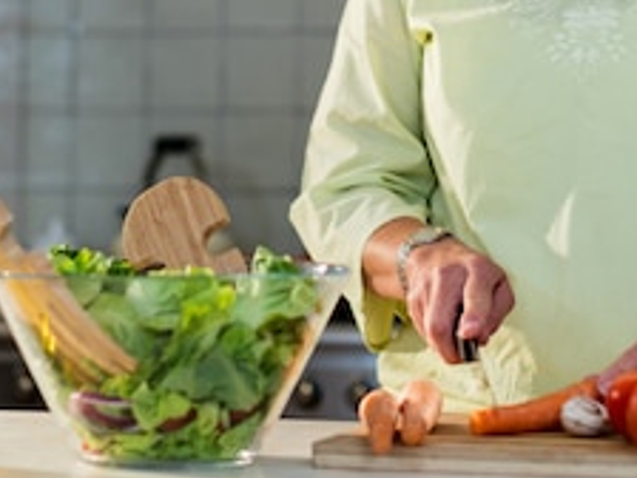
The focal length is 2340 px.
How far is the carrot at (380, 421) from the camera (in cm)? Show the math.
Edges: (378, 388), (378, 453)
Real size ≈ 4.5 cm
Size in the image = 453 − 388 = 65 px
Depth = focal length × real size ÷ size in the image = 2340 × 4.5 ÷ 65 = 162.0 cm
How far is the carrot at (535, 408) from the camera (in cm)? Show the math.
Edges: (468, 430), (598, 392)
Real size ≈ 9.5 cm
Size in the image = √((598 − 468)² + (430 − 392)²) = 135 px
Depth = focal length × real size ÷ size in the image = 2340 × 9.5 ÷ 135 = 164.7 cm
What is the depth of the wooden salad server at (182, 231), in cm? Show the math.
Edges: (120, 252), (241, 252)
Real size ≈ 8.9 cm
Size in the image = 241 − 120 = 121 px
Depth = focal length × real size ÷ size in the image = 2340 × 8.9 ÷ 121 = 172.1 cm
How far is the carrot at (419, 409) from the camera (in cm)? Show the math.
Edges: (420, 380), (417, 446)
Real size ≈ 4.6 cm
Size in the image = √((420 − 417)² + (446 − 380)²) = 66 px
Depth = focal length × real size ÷ size in the image = 2340 × 4.6 ÷ 66 = 163.1 cm
